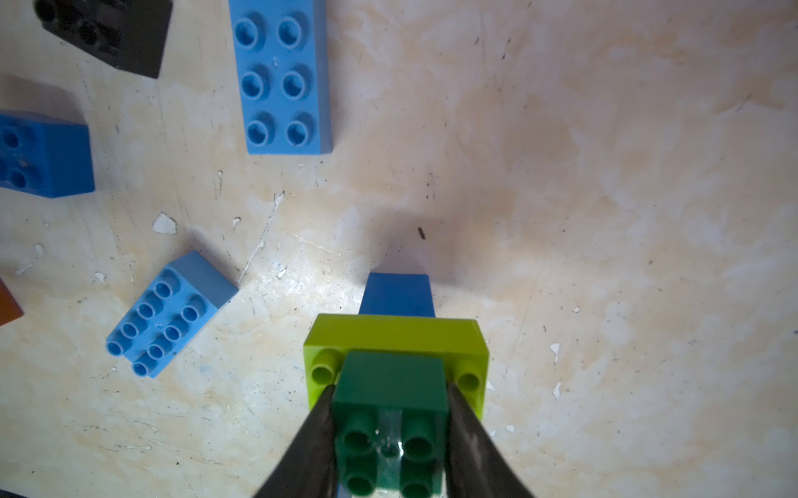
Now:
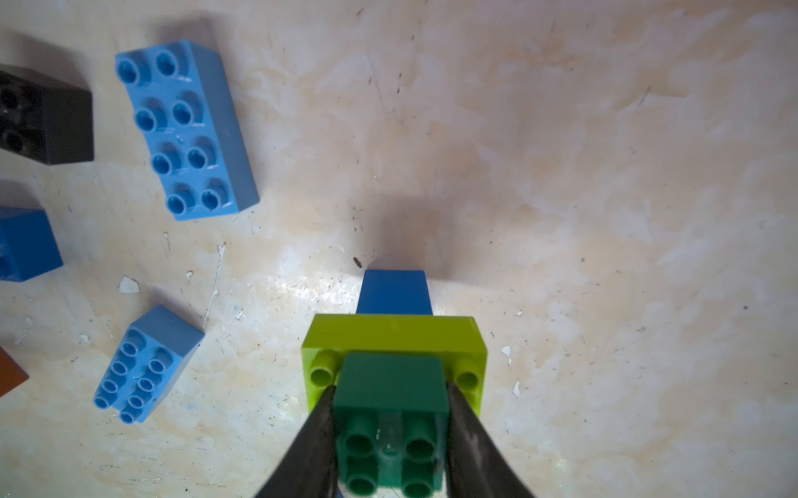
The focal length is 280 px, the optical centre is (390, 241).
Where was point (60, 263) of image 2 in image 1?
[92, 187]
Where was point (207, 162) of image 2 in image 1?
[302, 92]
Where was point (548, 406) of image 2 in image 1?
[585, 412]
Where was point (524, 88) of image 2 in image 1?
[629, 75]
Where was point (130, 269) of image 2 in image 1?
[171, 206]
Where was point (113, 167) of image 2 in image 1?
[177, 89]
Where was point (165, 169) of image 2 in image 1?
[253, 92]
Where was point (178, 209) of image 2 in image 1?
[258, 139]
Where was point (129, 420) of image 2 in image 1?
[142, 372]
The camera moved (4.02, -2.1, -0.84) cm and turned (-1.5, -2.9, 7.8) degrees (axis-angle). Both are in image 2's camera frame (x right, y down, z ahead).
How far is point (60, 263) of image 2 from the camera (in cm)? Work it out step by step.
In image 1: (92, 187)
Lens distortion: small
Without the rotation = (92, 187) rotated by (1.5, 2.9, -7.8) degrees = (115, 220)
Shift in x = 115 - 60 = 55 px
Pixels from centre = 115 - 390 = -275 px
Depth = (focal length * move right - pixels from centre * move ahead) / shift = (280 * 4.02 - (-275) * (-0.84)) / 55 = (1125.6 - 231) / 55 = 894.6 / 55 = 16.3 cm
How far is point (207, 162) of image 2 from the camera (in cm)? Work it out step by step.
In image 1: (302, 92)
Lens distortion: small, but non-square pixels can throw off triangulation
Depth: about 11.3 cm
